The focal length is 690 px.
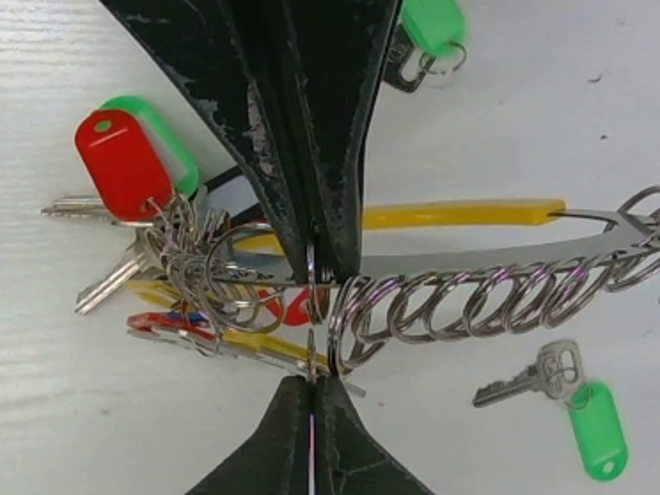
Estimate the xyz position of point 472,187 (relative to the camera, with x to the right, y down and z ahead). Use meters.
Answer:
(0.057, -0.024, 0.281)

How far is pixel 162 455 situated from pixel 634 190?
22.3cm

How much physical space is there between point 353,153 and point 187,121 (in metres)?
0.148

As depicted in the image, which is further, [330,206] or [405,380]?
[405,380]

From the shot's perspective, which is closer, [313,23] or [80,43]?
[313,23]

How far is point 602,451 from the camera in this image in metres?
0.301

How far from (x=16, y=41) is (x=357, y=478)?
0.690 ft

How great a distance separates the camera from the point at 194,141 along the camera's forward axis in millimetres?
253

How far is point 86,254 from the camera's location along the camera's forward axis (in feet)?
0.808

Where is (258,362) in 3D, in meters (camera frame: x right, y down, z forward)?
(-0.028, 0.044, 0.263)

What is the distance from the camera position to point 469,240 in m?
0.282

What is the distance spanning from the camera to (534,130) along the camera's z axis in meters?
0.286

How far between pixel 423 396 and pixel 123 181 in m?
0.144

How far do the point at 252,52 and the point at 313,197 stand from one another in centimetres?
3.3

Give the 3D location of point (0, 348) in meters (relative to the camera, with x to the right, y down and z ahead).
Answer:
(-0.117, 0.036, 0.241)

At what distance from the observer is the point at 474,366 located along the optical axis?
11.24 inches

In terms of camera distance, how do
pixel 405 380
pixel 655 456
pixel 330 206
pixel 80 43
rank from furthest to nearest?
pixel 655 456, pixel 405 380, pixel 80 43, pixel 330 206

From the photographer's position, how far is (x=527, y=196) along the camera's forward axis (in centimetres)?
28.8

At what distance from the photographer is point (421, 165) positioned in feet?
0.904

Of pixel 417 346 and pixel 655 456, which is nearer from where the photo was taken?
pixel 417 346

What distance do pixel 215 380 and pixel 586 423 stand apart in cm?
16.2

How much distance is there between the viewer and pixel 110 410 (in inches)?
9.87

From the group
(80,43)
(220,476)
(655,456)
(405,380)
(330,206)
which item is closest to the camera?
(220,476)
